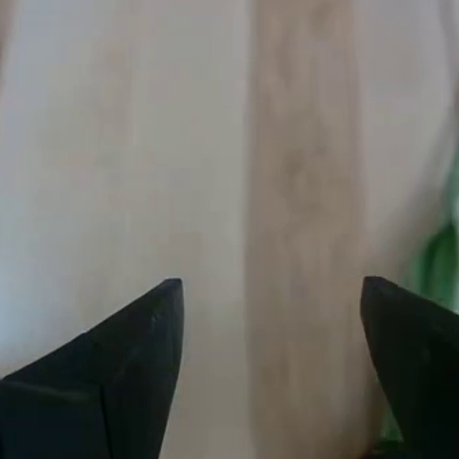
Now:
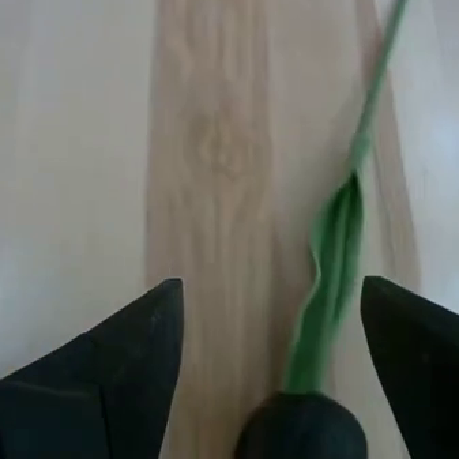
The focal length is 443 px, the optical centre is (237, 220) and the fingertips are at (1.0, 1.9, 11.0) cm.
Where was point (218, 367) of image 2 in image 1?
[319, 413]
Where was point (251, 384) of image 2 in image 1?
[351, 432]
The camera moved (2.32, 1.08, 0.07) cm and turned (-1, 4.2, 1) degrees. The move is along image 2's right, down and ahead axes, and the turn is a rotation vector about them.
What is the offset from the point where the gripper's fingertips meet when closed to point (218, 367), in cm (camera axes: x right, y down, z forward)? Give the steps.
Match in image 1: (319, 413)
Lens distortion: small
Without the rotation = (319, 413) rotated by (1, -4.2, -1) degrees = (289, 401)
Parallax in x = 289 - 218 = 71 px
Pixels from centre = 289 - 237 = 52 px
Depth = (focal length × move right - pixels from centre × move ahead) / parallax = (443 × 2.32 - 52 × 0.07) / 71 = (1027.76 - 3.64) / 71 = 1024.12 / 71 = 14.4 cm
Right of the camera = (x - centre x) × depth / focal length = (218 - 237) × 14.4 / 443 = -0.6 cm
Down from the camera = (y - centre y) × depth / focal length = (367 - 220) × 14.4 / 443 = 4.8 cm
Offset = (right, down, depth) - fingertips = (-0.6, 4.8, 14.4) - (1.0, 1.9, 11.0) = (-1.6, 2.9, 3.4) cm
Would the fingertips close on that exact spot? no
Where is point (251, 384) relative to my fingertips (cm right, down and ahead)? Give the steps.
Match in image 1: (351, 432)
Lens distortion: small
Without the rotation = (351, 432) rotated by (1, -4.2, -1) degrees = (320, 418)
Parallax in x = 320 - 251 = 69 px
Pixels from centre = 320 - 237 = 83 px
Depth = (focal length × move right - pixels from centre × move ahead) / parallax = (443 × 2.32 - 83 × 0.07) / 69 = (1027.76 - 5.81) / 69 = 1021.95 / 69 = 14.8 cm
Right of the camera = (x - centre x) × depth / focal length = (251 - 237) × 14.8 / 443 = 0.5 cm
Down from the camera = (y - centre y) × depth / focal length = (384 - 220) × 14.8 / 443 = 5.5 cm
Offset = (right, down, depth) - fingertips = (0.5, 5.5, 14.8) - (1.0, 1.9, 11.0) = (-0.5, 3.6, 3.8) cm
Would the fingertips close on that exact spot? no
